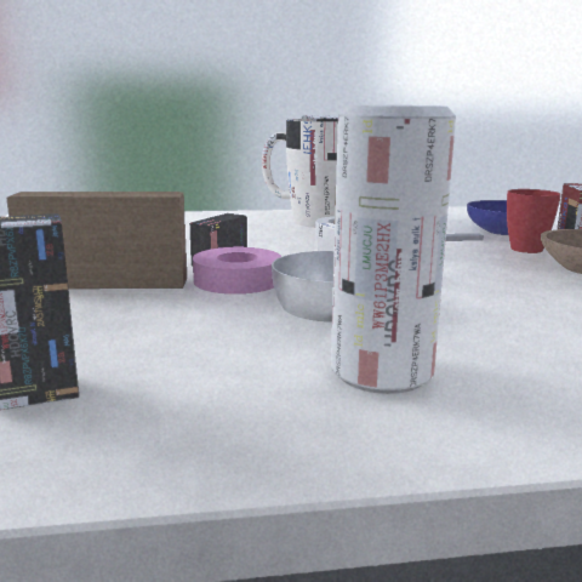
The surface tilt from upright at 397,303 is 0 degrees.
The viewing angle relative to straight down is 73 degrees.
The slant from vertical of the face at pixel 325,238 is 0 degrees.
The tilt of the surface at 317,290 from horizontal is 86 degrees.
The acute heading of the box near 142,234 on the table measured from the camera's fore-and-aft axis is 87 degrees.
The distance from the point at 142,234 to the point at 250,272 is 83 millimeters.
